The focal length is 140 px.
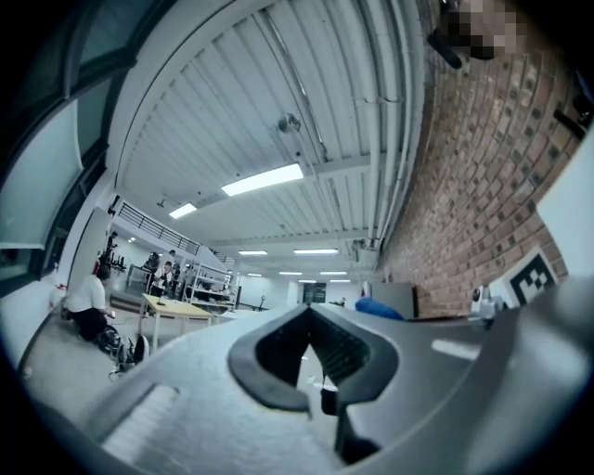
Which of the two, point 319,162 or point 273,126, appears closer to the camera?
point 273,126

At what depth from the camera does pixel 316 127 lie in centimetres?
125.7

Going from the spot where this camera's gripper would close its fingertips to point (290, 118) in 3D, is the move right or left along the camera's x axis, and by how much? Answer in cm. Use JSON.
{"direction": "left", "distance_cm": 10.6}

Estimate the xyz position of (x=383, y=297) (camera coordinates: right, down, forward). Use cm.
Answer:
(90.9, 69.4, 135.7)

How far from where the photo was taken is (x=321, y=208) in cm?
254.0

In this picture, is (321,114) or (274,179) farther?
(274,179)

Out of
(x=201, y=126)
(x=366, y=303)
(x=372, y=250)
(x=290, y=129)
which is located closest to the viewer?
(x=366, y=303)

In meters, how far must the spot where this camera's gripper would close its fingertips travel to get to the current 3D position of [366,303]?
0.109

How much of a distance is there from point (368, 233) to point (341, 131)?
1799mm

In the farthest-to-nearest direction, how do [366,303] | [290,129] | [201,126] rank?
[201,126] > [290,129] > [366,303]

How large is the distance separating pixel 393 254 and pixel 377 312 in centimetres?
266.8

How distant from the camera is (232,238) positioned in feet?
14.418

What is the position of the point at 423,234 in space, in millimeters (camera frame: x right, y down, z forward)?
(1164, -12, 1092)

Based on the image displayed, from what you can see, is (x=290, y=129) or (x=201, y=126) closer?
(x=290, y=129)

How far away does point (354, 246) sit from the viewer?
3558mm

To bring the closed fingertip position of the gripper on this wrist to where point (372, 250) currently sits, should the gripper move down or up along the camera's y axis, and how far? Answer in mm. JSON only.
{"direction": "down", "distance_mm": 328}

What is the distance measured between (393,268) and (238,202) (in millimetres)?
3216

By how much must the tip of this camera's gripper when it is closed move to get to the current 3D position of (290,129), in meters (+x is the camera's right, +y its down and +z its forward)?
(-0.102, -0.916, 0.858)

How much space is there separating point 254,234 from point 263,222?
2.782ft

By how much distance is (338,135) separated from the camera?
4.280 ft

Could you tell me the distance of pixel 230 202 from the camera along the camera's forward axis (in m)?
2.567

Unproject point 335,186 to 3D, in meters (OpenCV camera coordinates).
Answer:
(0.498, -0.749, 2.004)

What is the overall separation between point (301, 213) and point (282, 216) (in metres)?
0.425

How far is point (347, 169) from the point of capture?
1476 millimetres

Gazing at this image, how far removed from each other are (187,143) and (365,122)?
2.220 metres

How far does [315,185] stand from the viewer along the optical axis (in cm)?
202.4

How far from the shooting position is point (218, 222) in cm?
338.0
